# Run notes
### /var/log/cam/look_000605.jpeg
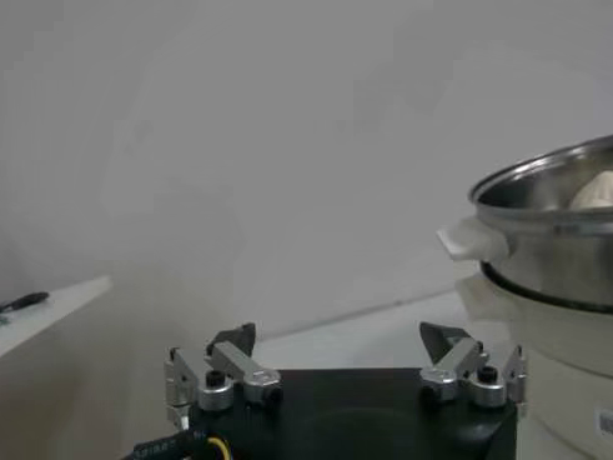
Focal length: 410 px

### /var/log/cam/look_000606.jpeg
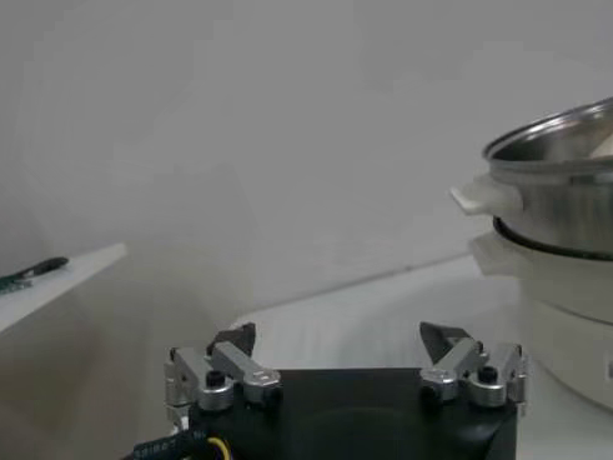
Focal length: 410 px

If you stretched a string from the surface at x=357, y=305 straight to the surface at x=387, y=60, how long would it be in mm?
393

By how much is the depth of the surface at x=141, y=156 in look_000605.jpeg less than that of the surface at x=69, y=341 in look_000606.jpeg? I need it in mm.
144

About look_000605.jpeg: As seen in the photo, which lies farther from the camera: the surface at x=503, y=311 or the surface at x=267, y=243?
surface at x=267, y=243

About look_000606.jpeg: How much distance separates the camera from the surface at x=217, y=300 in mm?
789

